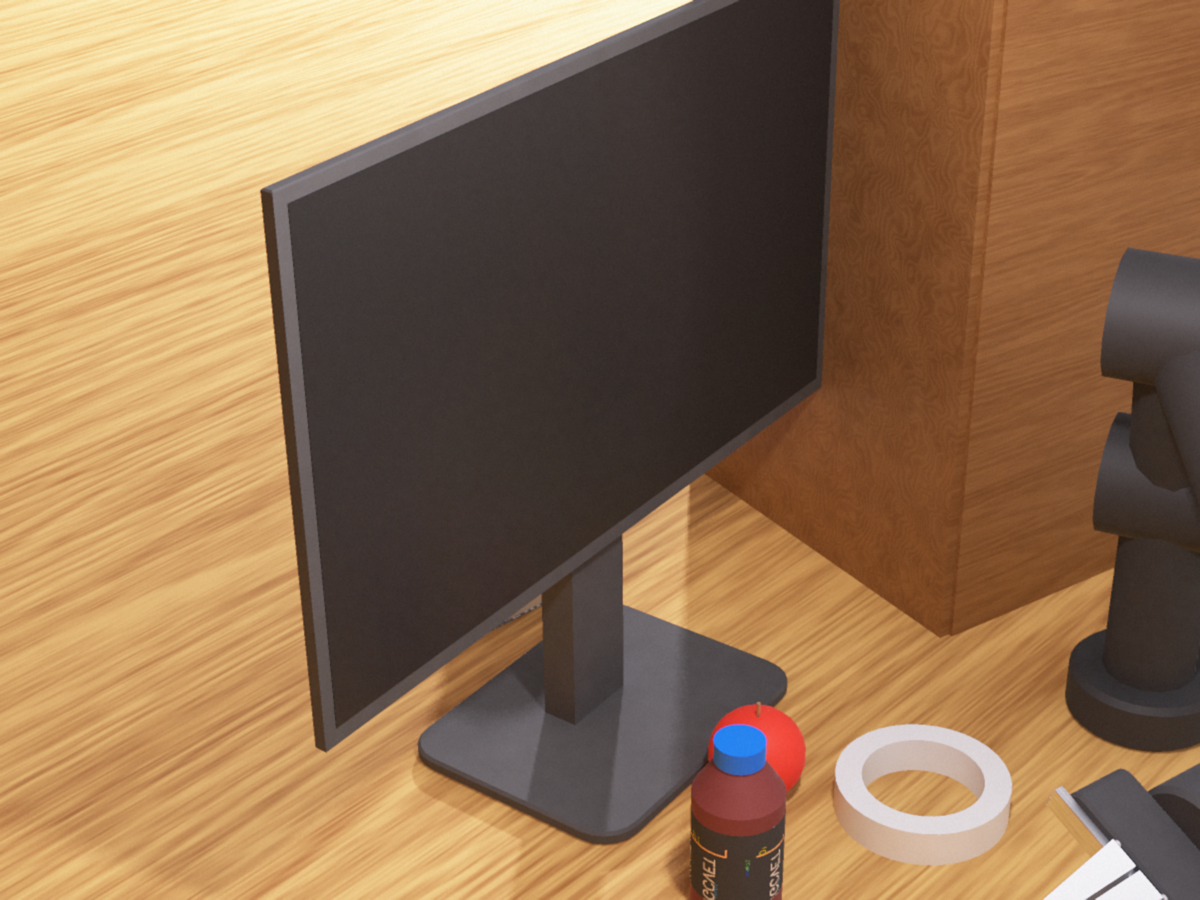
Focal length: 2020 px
**Question:** Let me know the depth of the bottle at pixel (737, 821).
**Answer:** approximately 113 centimeters

**Question:** Depth of point (947, 663) from the viewer?
**Answer:** approximately 140 centimeters

**Question:** Determine whether the monitor at pixel (551, 389) is located at a distance greater than 60 centimeters from the camera. Reply YES or NO.
**Answer:** YES

**Question:** Please report the distance between the lens and point (673, 446).
**Answer:** approximately 131 centimeters

**Question:** what depth is point (448, 669) at
**Answer:** approximately 140 centimeters

**Question:** Tell me the distance between point (733, 704) and the monitor at pixel (551, 389).
**Answer:** approximately 29 centimeters

